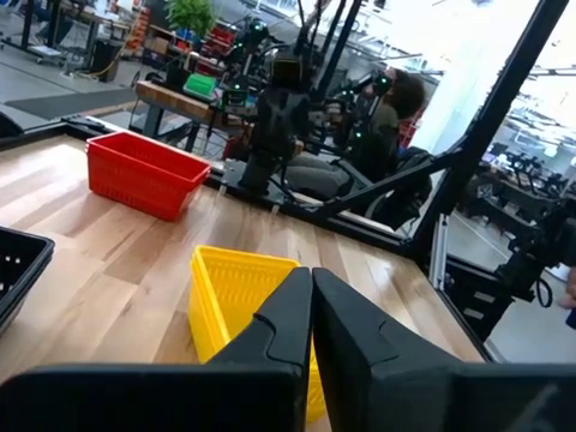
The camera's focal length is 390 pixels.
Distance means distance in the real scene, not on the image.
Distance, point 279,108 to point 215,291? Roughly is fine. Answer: ~40 centimetres.
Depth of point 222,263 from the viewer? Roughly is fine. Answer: ~38 centimetres.
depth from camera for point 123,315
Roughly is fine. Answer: ~35 centimetres.
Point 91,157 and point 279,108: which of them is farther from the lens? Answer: Point 279,108.
